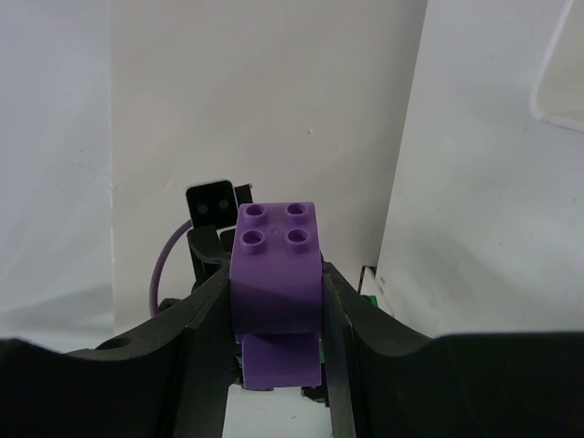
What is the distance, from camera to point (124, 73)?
0.669 meters

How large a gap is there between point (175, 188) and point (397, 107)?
18.42 inches

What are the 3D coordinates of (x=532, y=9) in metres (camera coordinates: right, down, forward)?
(0.228, -0.198, 0.347)

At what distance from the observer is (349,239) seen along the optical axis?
806mm

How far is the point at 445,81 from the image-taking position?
518 millimetres

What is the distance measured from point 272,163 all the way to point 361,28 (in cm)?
29.8

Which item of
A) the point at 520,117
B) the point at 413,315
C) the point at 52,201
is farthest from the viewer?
the point at 52,201

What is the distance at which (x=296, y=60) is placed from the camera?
686mm

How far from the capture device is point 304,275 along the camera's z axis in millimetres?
121

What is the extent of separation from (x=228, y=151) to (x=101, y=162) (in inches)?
10.72

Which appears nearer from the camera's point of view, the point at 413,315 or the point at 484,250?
the point at 484,250

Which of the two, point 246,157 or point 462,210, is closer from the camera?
point 462,210

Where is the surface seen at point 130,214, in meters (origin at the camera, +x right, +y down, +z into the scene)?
(-0.327, -0.009, 0.747)

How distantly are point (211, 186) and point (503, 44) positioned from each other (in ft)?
1.118

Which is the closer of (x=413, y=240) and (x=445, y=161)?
(x=445, y=161)

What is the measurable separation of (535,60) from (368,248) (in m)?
0.528

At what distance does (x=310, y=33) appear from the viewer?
2.212ft

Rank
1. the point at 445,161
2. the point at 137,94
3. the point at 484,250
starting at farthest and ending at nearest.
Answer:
1. the point at 137,94
2. the point at 445,161
3. the point at 484,250

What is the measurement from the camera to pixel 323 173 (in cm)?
75.6

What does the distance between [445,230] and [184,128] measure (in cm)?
50.0

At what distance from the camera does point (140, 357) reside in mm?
55

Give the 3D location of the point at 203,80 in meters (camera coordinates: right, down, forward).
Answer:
(-0.164, -0.257, 0.684)

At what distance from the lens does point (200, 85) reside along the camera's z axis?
686 mm
